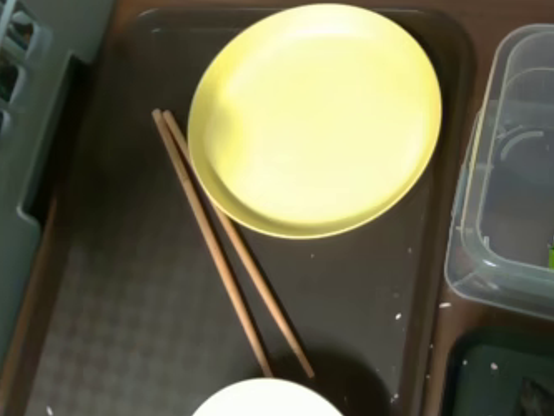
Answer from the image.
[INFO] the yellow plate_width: 0.184 meters
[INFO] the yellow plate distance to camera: 0.411 meters
